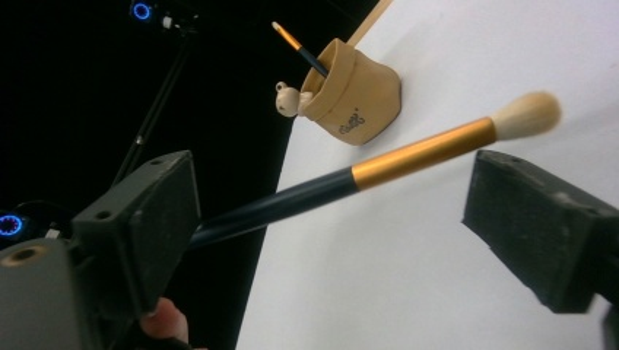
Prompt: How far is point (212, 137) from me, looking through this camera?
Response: Approximately 1.240 metres.

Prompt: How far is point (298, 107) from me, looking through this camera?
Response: Approximately 0.301 metres.

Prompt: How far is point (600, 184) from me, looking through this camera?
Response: Approximately 0.130 metres.

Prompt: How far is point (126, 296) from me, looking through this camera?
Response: Approximately 0.070 metres.

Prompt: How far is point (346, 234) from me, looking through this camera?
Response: Approximately 0.304 metres.

